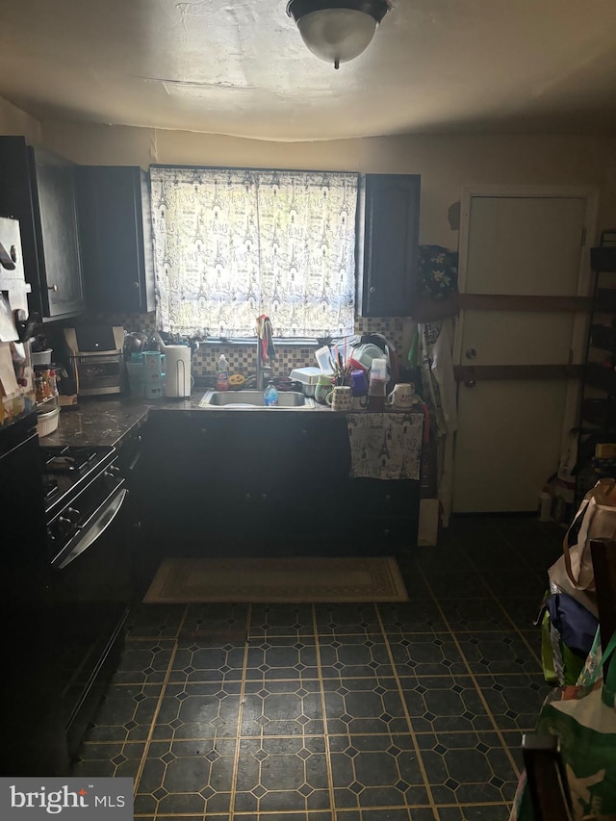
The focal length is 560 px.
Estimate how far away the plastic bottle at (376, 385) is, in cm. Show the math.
Edges: (378, 358), (376, 411)
Actual size ≈ 28.7 cm
Size in the image = sqrt((378 - 376)^2 + (411 - 358)^2) = 53 px
Depth = focal length * actual size / size in the image = 560 * 28.7 / 53 = 303.2 cm
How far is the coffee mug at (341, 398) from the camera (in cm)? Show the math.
Edges: (341, 385), (341, 411)
Actual size ≈ 14.0 cm
Size in the image = 411 - 385 = 26 px
Depth = focal length * actual size / size in the image = 560 * 14.0 / 26 = 301.5 cm
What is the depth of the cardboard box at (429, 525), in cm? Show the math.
Edges: (430, 498), (427, 547)
Actual size ≈ 29.0 cm
Size in the image = sqrt((430 - 427)^2 + (547 - 498)^2) = 49 px
Depth = focal length * actual size / size in the image = 560 * 29.0 / 49 = 331.4 cm
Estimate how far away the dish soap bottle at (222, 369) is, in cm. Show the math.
Edges: (223, 353), (222, 390)
Actual size ≈ 22.2 cm
Size in the image = sqrt((223 - 222)^2 + (390 - 353)^2) = 37 px
Depth = focal length * actual size / size in the image = 560 * 22.2 / 37 = 336.0 cm
